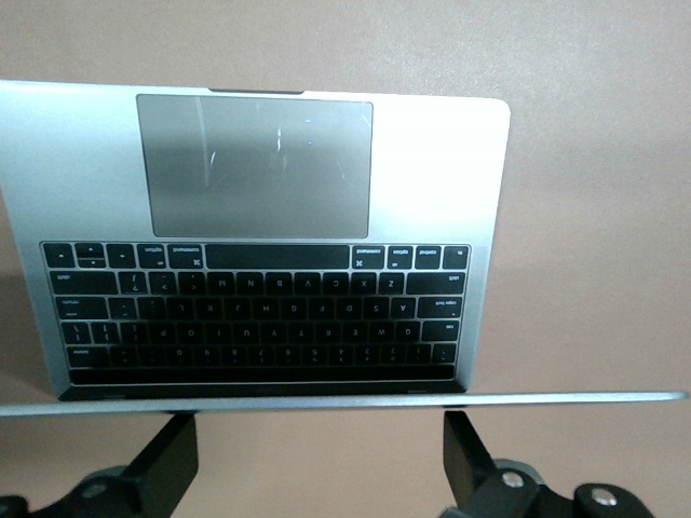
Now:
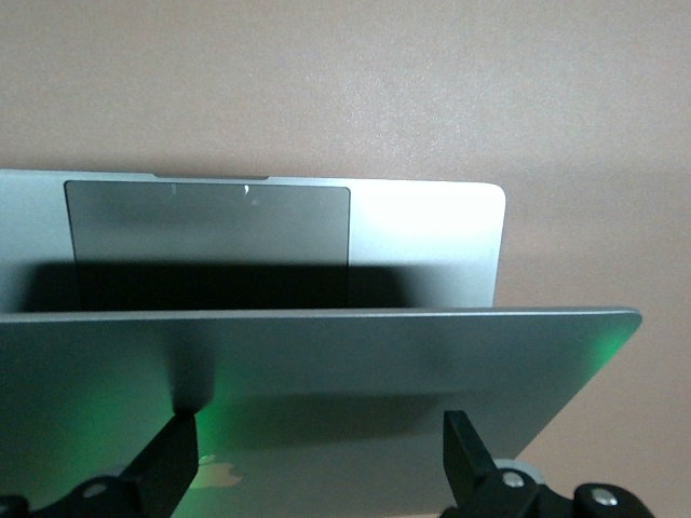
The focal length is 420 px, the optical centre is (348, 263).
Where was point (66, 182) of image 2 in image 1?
[137, 96]
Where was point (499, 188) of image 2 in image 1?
[504, 104]
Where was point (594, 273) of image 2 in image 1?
[591, 187]
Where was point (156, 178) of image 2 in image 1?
[210, 92]
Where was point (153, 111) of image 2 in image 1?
[208, 34]
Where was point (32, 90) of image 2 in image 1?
[110, 15]
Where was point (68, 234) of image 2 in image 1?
[139, 141]
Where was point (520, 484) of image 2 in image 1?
on the gripper
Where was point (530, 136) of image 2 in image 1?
[535, 57]
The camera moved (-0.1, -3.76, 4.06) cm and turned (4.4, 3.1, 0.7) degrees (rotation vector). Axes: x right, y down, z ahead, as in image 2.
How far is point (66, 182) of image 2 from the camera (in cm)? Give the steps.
Match in image 1: (137, 96)
Lens distortion: small
With the camera's turn undone = (137, 96) rotated by (-4.4, -3.1, -0.7) degrees = (112, 131)
Parallax in y = 131 - 182 = -51 px
Pixels from centre = 131 - 263 = -132 px
Depth = (focal length * move down - pixels from centre * move ahead) / parallax = (420 * (-3.76) - (-132) * 4.06) / (-51) = (-1579.2 - (-535.92)) / (-51) = -1043.28 / (-51) = 20.5 cm
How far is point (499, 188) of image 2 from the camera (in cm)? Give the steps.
Match in image 1: (504, 104)
Lens distortion: small
With the camera's turn undone = (504, 104) rotated by (-4.4, -3.1, -0.7) degrees = (473, 141)
Parallax in y = 141 - 188 = -47 px
Pixels from centre = 141 - 263 = -122 px
Depth = (focal length * move down - pixels from centre * move ahead) / parallax = (420 * (-3.76) - (-122) * 4.06) / (-47) = (-1579.2 - (-495.32)) / (-47) = -1083.88 / (-47) = 23.1 cm
